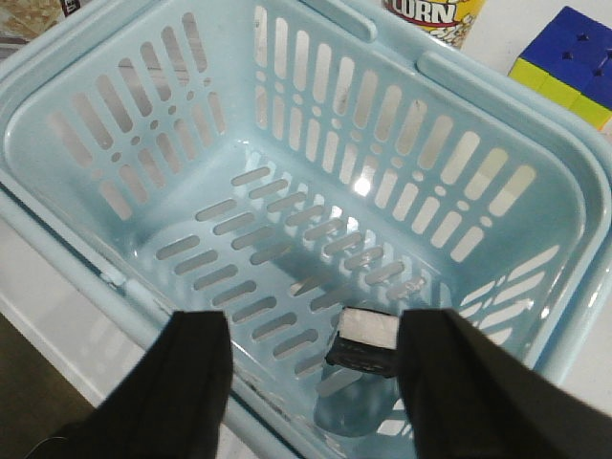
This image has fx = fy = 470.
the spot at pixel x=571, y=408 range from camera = 7.3 centimeters
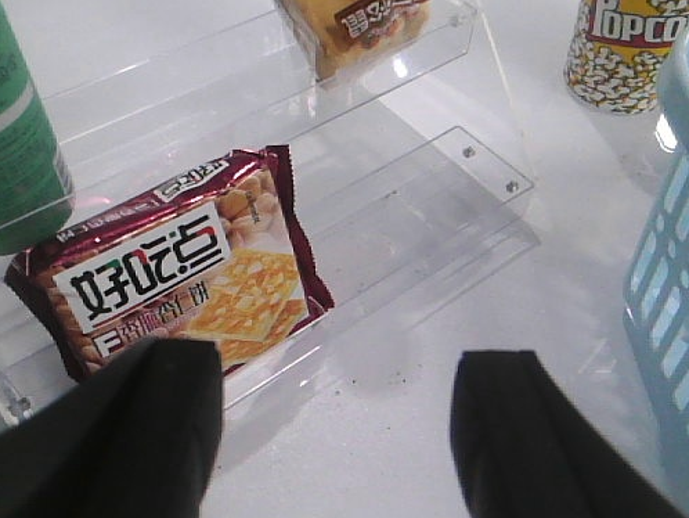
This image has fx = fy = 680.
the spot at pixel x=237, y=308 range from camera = 36.8 centimeters
